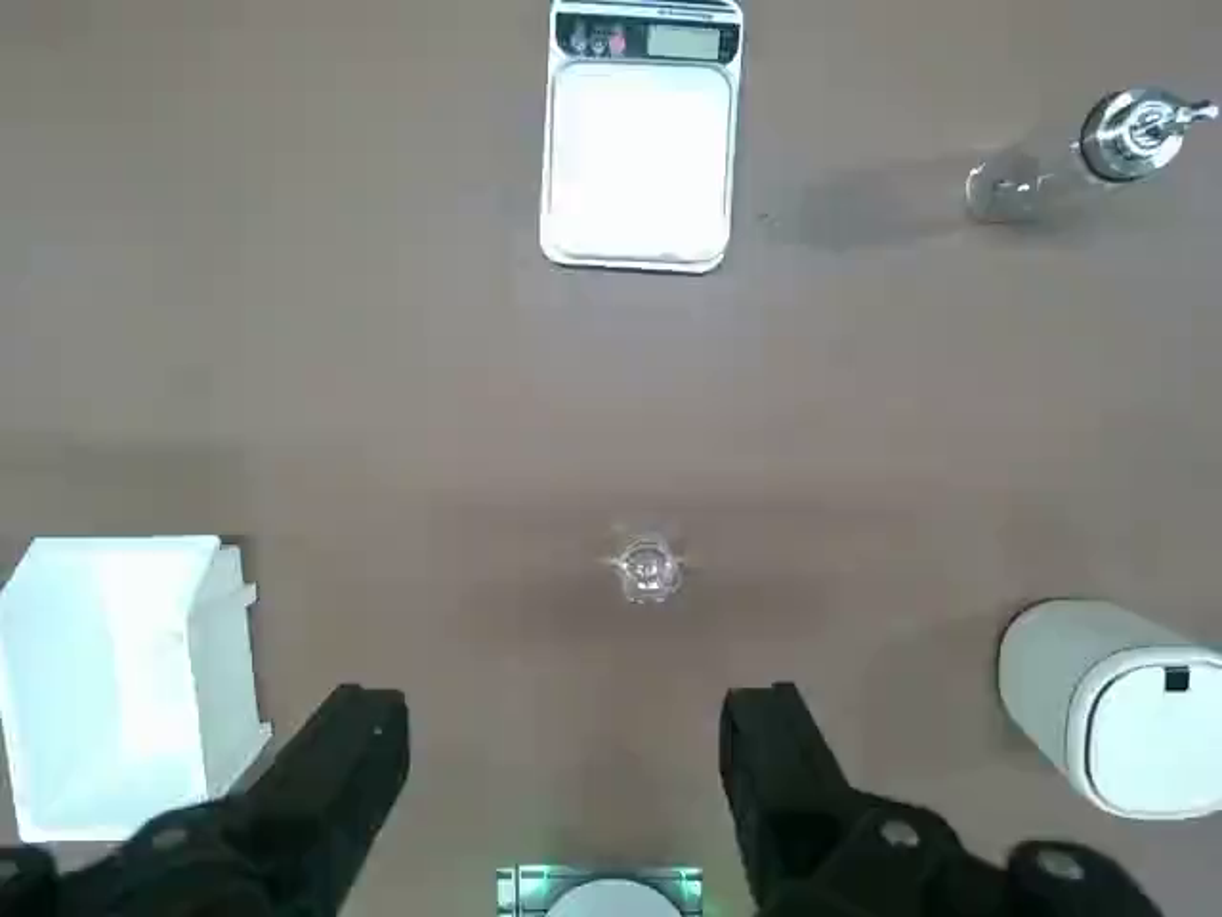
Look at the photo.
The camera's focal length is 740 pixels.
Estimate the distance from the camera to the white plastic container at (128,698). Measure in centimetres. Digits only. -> 67.0
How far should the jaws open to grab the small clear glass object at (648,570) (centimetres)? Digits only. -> 5.6
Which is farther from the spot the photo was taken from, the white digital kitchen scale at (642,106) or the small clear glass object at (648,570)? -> small clear glass object
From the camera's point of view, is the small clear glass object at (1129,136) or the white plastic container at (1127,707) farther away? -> white plastic container
